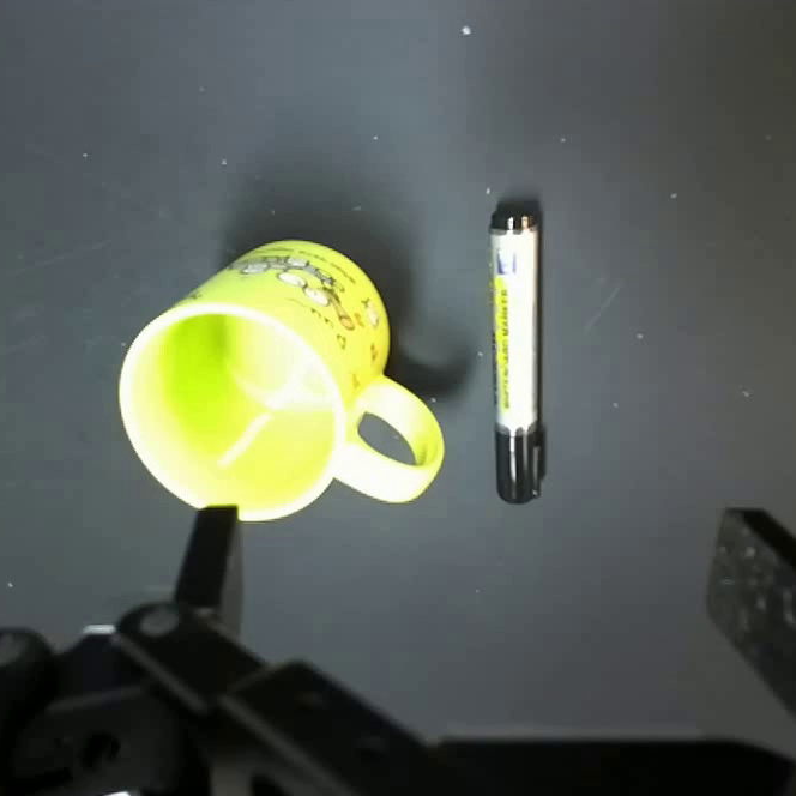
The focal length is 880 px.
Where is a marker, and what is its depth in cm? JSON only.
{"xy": [519, 329], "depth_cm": 35.8}
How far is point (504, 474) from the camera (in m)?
0.39
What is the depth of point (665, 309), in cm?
35.5
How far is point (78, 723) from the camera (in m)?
0.11
